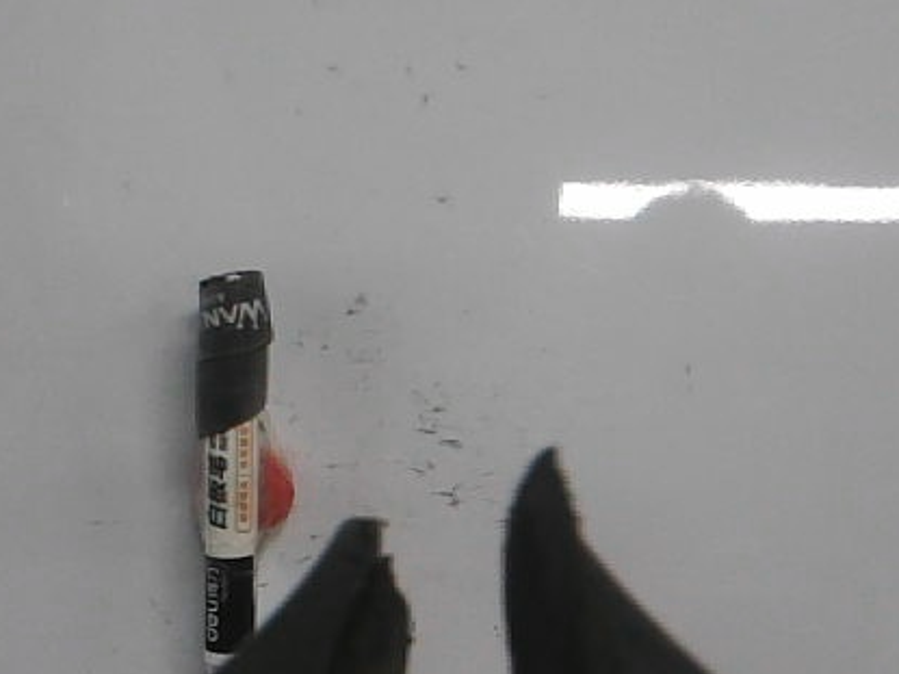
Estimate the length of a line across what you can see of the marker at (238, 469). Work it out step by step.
Real size ≈ 1.7 cm
Endpoints: (201, 468), (259, 471)
Size in pixels = √((259 - 201)² + (471 - 468)²) = 58 px
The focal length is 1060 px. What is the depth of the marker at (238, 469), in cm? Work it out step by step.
Distance = focal length × real size / size in pixels = 1060 × 1.7 / 58 = 31.1 cm
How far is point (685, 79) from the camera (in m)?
0.313
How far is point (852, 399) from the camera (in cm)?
32.1
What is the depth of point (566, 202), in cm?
31.8
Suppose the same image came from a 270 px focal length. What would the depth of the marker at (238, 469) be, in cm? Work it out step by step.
Distance = focal length × real size / size in pixels = 270 × 1.7 / 58 = 7.9 cm
